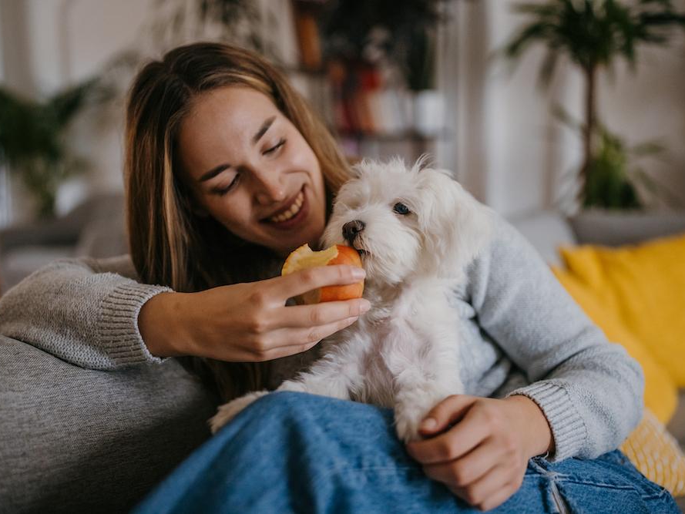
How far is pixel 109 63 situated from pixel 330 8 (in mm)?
2829

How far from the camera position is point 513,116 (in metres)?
4.27

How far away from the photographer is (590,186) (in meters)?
3.23

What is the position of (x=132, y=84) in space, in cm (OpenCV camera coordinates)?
(-49, -40, 136)

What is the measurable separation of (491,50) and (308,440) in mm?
3918

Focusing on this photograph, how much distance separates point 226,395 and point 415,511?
0.55m

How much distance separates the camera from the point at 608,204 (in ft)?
10.6

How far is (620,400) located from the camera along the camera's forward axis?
1.08 metres

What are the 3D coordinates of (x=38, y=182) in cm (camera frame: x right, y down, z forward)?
(-300, -74, 570)

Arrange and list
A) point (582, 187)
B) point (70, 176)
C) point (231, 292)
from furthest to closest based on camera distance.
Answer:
point (70, 176) → point (582, 187) → point (231, 292)

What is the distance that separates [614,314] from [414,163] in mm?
1145

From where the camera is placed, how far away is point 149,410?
105 cm

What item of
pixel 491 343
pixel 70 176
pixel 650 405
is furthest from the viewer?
pixel 70 176

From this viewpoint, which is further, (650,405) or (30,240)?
(30,240)

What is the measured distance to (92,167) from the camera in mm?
6120

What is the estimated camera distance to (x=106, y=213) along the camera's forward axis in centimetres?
425

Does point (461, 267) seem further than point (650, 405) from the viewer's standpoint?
No

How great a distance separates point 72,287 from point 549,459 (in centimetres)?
88

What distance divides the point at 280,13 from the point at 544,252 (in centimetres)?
359

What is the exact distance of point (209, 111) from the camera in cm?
121

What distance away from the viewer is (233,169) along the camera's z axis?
1.23 metres

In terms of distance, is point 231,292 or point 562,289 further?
point 562,289

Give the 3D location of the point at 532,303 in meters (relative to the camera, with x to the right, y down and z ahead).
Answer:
(0.38, 0.09, 1.17)
